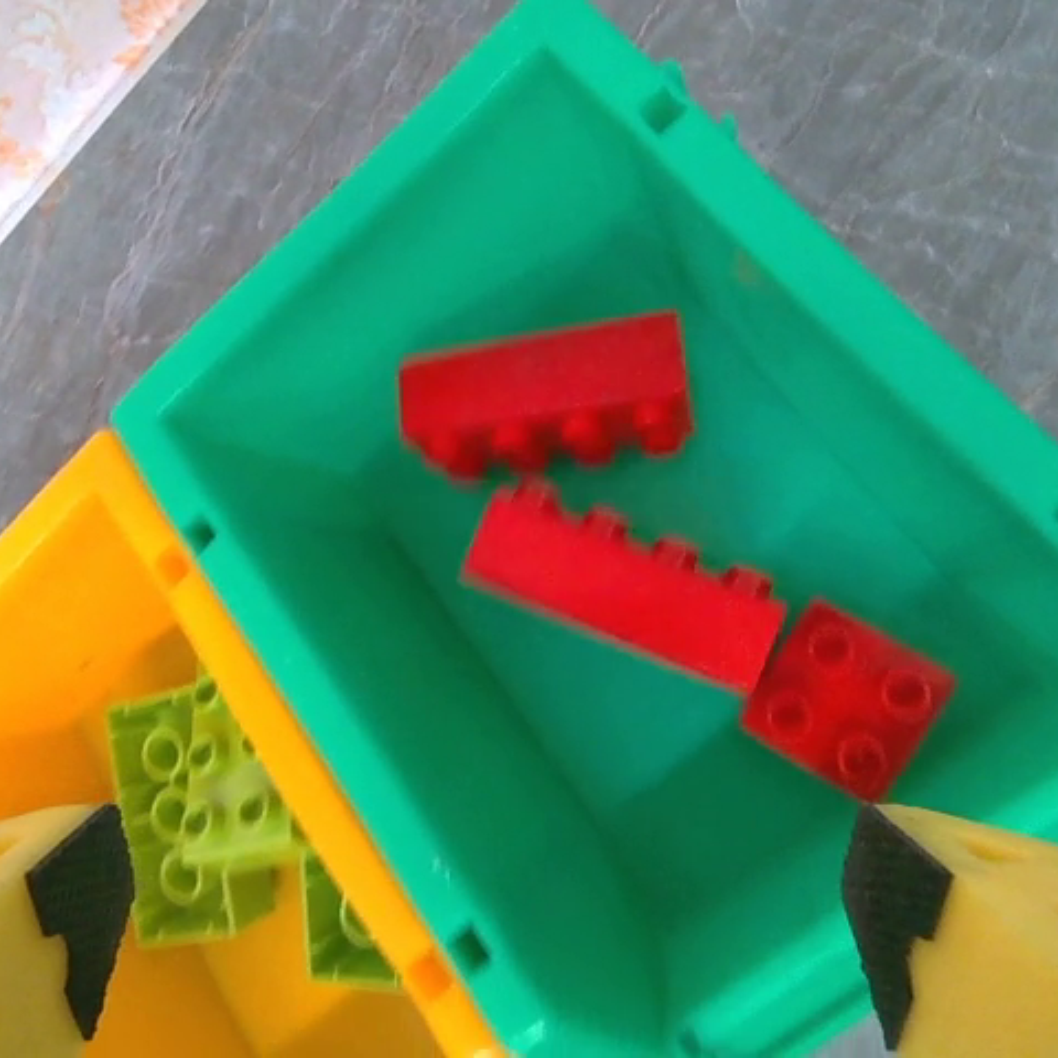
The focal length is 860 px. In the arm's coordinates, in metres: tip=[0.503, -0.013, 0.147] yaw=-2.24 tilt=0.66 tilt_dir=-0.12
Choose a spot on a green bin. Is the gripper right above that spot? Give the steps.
Green bin: at (497, 739)
Going straight down, the gripper lands at: (677, 713)
Error right in the image ≈ -0.036 m
Error up in the image ≈ -0.004 m
Image right, in the arm's axes = (cos(yaw), sin(yaw)) = (cos(-2.24), sin(-2.24)) = (-0.620, -0.784)
Image up, in the arm's axes = (-sin(yaw), cos(yaw)) = (0.784, -0.620)
Move = error right · image right + error up · image up = -0.036 · (-0.620, -0.784) + (-0.004) · (0.784, -0.620) = (0.019, 0.031) m
Target = tip + move = (0.503, -0.013) + (0.019, 0.031) = (0.522, 0.018) m
Distance to move = √(0.019² + 0.031²) = 0.036 m
Lined up (within 0.02 m)? 0.036 ≥ 0.02, so no
